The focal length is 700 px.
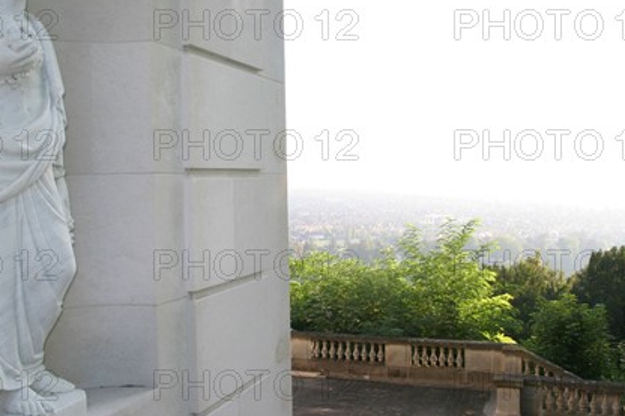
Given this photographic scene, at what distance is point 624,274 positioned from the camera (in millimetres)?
28551

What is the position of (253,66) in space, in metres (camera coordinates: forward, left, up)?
(6.04, 0.51, 1.22)

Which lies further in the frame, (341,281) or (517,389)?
(341,281)

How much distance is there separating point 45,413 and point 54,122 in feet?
5.18

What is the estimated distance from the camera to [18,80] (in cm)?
368

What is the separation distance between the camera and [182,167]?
16.5 ft

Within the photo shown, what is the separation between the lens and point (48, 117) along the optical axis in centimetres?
381

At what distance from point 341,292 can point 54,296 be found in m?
14.3

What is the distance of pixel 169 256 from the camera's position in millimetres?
4914

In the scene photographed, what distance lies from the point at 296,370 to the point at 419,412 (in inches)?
140

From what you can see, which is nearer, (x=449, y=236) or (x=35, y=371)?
(x=35, y=371)

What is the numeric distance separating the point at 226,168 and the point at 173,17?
1277mm

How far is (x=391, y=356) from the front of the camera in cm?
1515

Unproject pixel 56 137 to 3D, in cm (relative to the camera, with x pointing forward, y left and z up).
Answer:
(384, 141, 39)

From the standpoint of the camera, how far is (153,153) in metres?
4.75

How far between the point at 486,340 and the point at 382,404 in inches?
161

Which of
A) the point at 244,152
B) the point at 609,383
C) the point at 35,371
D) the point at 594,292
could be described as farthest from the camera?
the point at 594,292

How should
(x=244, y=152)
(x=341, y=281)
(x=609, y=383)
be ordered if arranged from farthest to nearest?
1. (x=341, y=281)
2. (x=609, y=383)
3. (x=244, y=152)

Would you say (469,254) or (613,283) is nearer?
(469,254)

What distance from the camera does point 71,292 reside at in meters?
4.68

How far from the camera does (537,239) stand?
21788 millimetres

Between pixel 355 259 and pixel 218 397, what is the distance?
13.8m

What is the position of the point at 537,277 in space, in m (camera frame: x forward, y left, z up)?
(31.33, -9.92, -3.04)
